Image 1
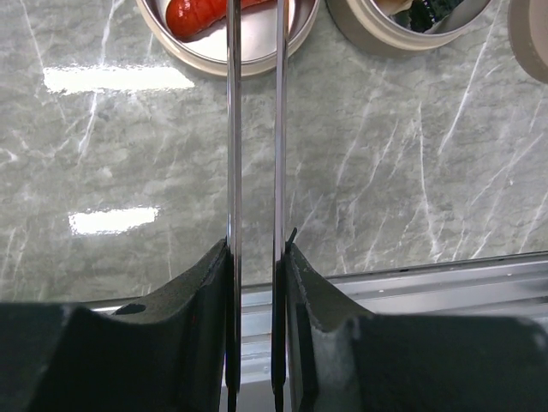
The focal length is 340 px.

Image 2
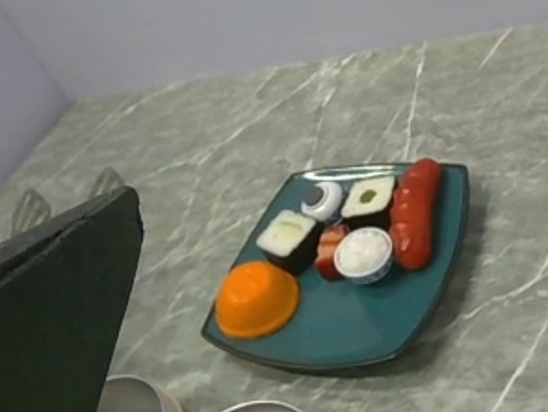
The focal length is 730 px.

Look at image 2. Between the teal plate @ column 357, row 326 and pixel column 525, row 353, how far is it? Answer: The segment joining pixel column 525, row 353 and the teal plate @ column 357, row 326 has a length of 11.5 cm.
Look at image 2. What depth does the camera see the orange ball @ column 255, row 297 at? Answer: The orange ball @ column 255, row 297 sits 53.1 cm from the camera.
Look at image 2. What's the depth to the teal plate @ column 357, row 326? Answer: The photo places the teal plate @ column 357, row 326 at a depth of 50.2 cm.
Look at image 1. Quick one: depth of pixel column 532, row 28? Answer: Judging by eye, pixel column 532, row 28 is 27.2 cm from the camera.
